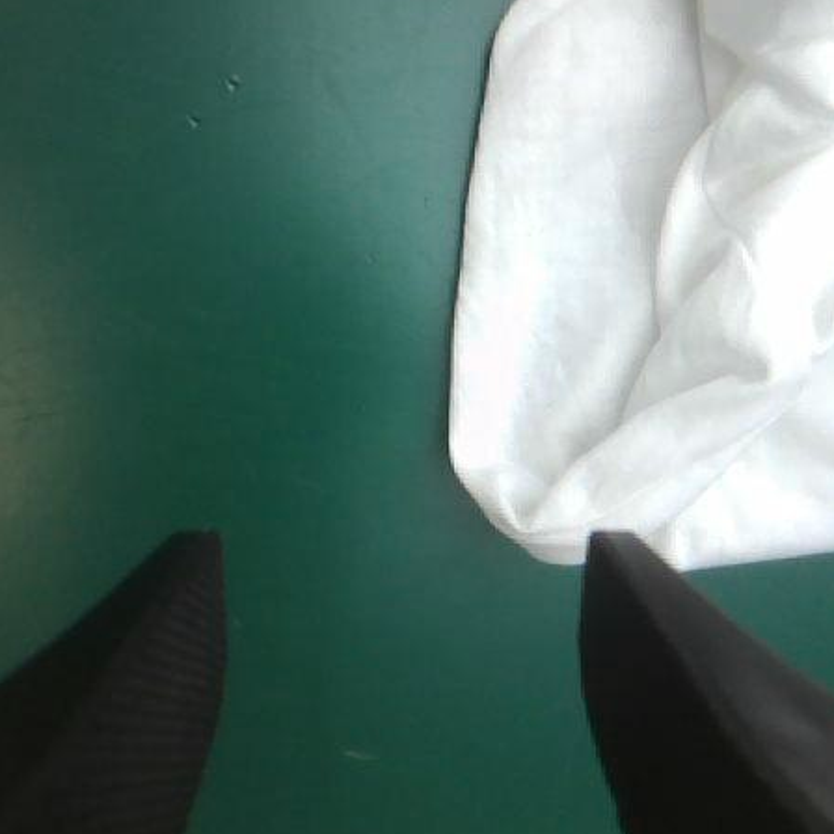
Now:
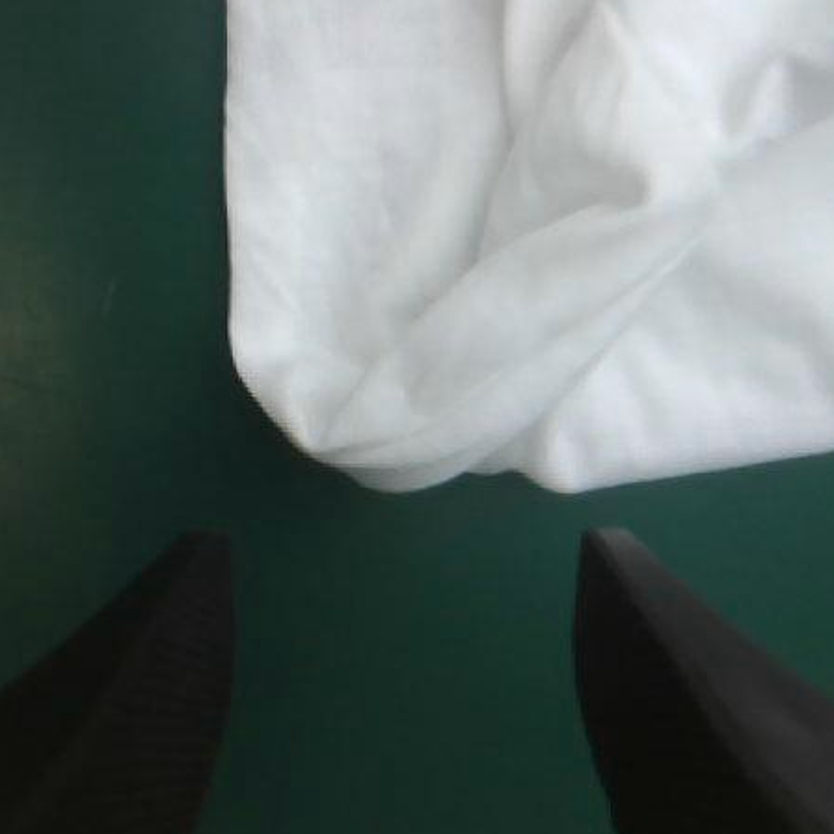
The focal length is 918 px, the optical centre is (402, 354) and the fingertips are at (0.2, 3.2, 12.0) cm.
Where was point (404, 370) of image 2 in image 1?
[588, 478]
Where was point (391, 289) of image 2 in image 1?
[564, 420]
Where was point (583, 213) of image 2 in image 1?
[720, 380]
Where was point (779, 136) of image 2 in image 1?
out of view
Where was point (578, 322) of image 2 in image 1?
[710, 453]
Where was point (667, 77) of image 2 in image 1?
[781, 297]
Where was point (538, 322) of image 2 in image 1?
[685, 451]
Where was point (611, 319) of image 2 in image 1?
[732, 452]
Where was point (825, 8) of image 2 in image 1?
out of view
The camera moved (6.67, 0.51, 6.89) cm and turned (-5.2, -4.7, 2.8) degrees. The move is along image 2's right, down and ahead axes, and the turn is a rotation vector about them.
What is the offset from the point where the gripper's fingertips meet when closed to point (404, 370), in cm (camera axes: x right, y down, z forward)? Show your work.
In image 1: (588, 478)
Lens distortion: small
Without the rotation = (588, 478) rotated by (5.2, 4.7, -2.8) degrees = (670, 384)
Disparity in x = 670 − 404 = 266 px
Pixels from centre = 670 − 402 = 268 px
Depth = (focal length × move right − pixels from centre × move ahead) ÷ disparity = (918 × 6.67 − 268 × 6.89) ÷ 266 = (6123.06 − 1846.52) ÷ 266 = 4276.54 ÷ 266 = 16.1 cm
Right of the camera = (x − centre x) × depth ÷ focal length = (404 − 402) × 16.1 ÷ 918 = 0.0 cm
Down from the camera = (y − centre y) × depth ÷ focal length = (370 − 354) × 16.1 ÷ 918 = 0.3 cm
Offset = (right, down, depth) − fingertips = (0.0, 0.3, 16.1) − (0.2, 3.2, 12.0) = (-0.2, -2.9, 4.1) cm
Would closing now pinch that exact spot? no
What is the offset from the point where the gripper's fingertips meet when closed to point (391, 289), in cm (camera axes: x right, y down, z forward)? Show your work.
In image 1: (564, 420)
Lens distortion: small
Without the rotation = (564, 420) rotated by (5.2, 4.7, -2.8) degrees = (644, 327)
Disparity in x = 644 − 391 = 253 px
Pixels from centre = 644 − 402 = 242 px
Depth = (focal length × move right − pixels from centre × move ahead) ÷ disparity = (918 × 6.67 − 242 × 6.89) ÷ 253 = (6123.06 − 1667.38) ÷ 253 = 4455.68 ÷ 253 = 17.6 cm
Right of the camera = (x − centre x) × depth ÷ focal length = (391 − 402) × 17.6 ÷ 918 = -0.2 cm
Down from the camera = (y − centre y) × depth ÷ focal length = (289 − 354) × 17.6 ÷ 918 = -1.2 cm
Offset = (right, down, depth) − fingertips = (-0.2, -1.2, 17.6) − (0.2, 3.2, 12.0) = (-0.4, -4.4, 5.6) cm
Would closing now pinch that exact spot? no
